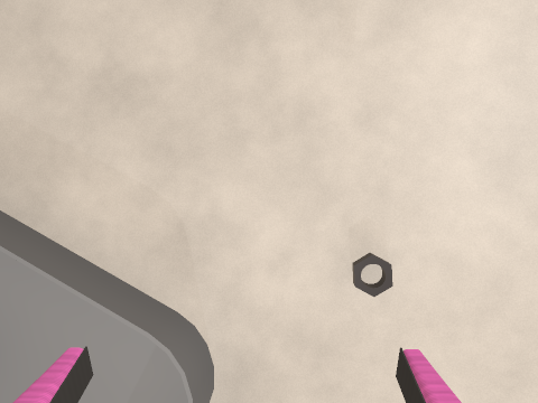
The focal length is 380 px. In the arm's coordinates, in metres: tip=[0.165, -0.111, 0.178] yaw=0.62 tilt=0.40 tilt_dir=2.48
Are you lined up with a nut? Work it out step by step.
Nut: at (379, 284)
Spot straight below the gripper: (271, 302)
Offset right in the picture ≈ 0.058 m
Offset up in the picture ≈ 0.013 m
Picture right, in the arm's axes = (cos(yaw), sin(yaw)) = (cos(0.62), sin(0.62)) = (0.814, 0.581)
Picture up, in the arm's axes = (-sin(yaw), cos(yaw)) = (-0.581, 0.814)
Move = offset right × picture right + offset up × picture up = 0.058 × (0.814, 0.581) + 0.013 × (-0.581, 0.814) = (0.040, 0.044) m
Target = tip + move = (0.165, -0.111) + (0.040, 0.044) = (0.205, -0.067) m
Length of the move = √(0.040² + 0.044²) = 0.059 m
Lined up (within 0.02 m)? 0.059 ≥ 0.02, so no
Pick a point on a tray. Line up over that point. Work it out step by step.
Tray: at (39, 308)
Spot straight below the gripper: (271, 302)
Offset right in the picture ≈ -0.141 m
Offset up in the picture ≈ -0.007 m
Picture right, in the arm's axes = (cos(yaw), sin(yaw)) = (cos(0.62), sin(0.62)) = (0.814, 0.581)
Picture up, in the arm's axes = (-sin(yaw), cos(yaw)) = (-0.581, 0.814)
Move = offset right × picture right + offset up × picture up = -0.141 × (0.814, 0.581) + (-0.007) × (-0.581, 0.814) = (-0.111, -0.088) m
Target = tip + move = (0.165, -0.111) + (-0.111, -0.088) = (0.054, -0.199) m
Length of the move = √((-0.111)² + (-0.088)²) = 0.142 m
Lined up before the move (within 0.02 m)? 0.142 ≥ 0.02, so no
